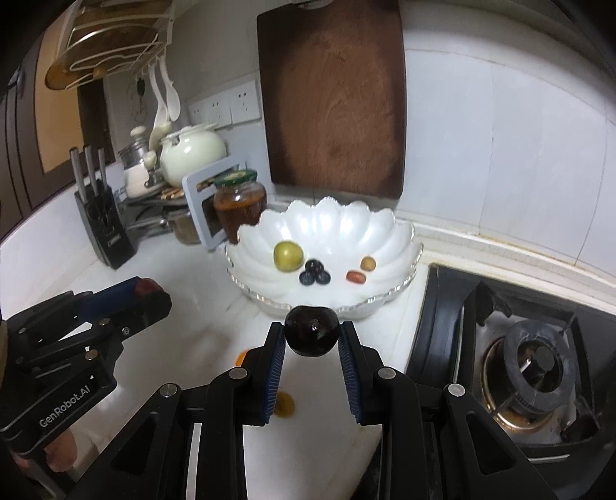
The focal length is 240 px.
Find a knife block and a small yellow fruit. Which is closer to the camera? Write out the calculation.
Knife block: at (112, 245), depth ≈ 44.2 cm
Small yellow fruit: at (287, 252), depth ≈ 35.5 cm
Depths: 35.5 < 44.2
Closer: small yellow fruit
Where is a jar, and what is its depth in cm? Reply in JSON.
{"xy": [240, 198], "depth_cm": 39.3}
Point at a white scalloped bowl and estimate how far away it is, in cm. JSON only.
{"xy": [334, 233], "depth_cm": 44.5}
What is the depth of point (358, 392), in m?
0.072
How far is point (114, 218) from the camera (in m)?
0.438
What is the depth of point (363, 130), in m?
0.332
